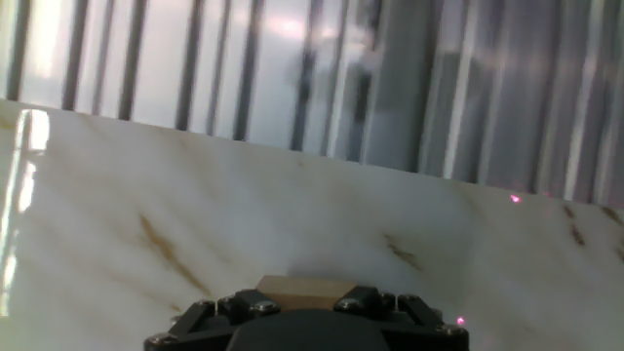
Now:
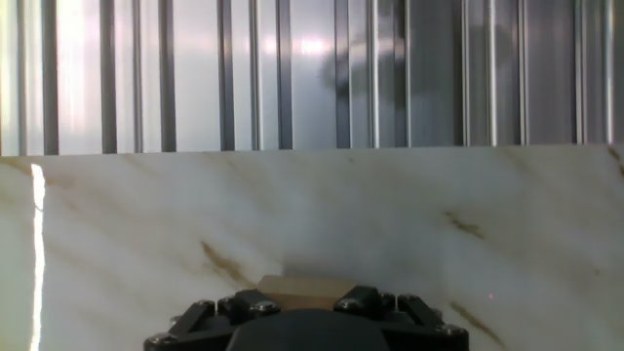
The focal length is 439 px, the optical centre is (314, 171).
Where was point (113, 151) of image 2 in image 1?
[71, 108]
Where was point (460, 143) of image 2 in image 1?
[414, 168]
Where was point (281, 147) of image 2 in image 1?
[236, 136]
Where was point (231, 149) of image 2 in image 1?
[186, 129]
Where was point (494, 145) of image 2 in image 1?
[449, 178]
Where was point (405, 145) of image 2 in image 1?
[358, 160]
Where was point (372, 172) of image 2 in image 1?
[319, 178]
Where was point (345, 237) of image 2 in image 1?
[279, 237]
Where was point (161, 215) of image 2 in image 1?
[105, 179]
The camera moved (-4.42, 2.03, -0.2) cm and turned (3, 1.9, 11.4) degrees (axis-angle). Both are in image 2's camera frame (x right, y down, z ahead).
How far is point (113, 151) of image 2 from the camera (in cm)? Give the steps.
In image 1: (71, 108)
Lens distortion: small
Without the rotation = (71, 108) rotated by (-3, -1.9, -11.4) degrees = (47, 182)
Disparity in x = 47 − 113 = -66 px
Pixels from centre = 47 − 314 = -267 px
Depth = (focal length × move right − pixels from centre × move ahead) / disparity = (439 × (-4.42) − (-267) × (-0.2)) / (-66) = (-1940.38 − 53.4) / (-66) = -1993.78 / (-66) = 30.2 cm
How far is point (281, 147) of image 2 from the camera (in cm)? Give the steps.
In image 1: (236, 136)
Lens distortion: small
Without the rotation = (236, 136) rotated by (-3, -1.9, -11.4) degrees = (218, 176)
Disparity in x = 218 − 281 = -63 px
Pixels from centre = 218 − 314 = -96 px
Depth = (focal length × move right − pixels from centre × move ahead) / disparity = (439 × (-4.42) − (-96) × (-0.2)) / (-63) = (-1940.38 − 19.2) / (-63) = -1959.58 / (-63) = 31.1 cm
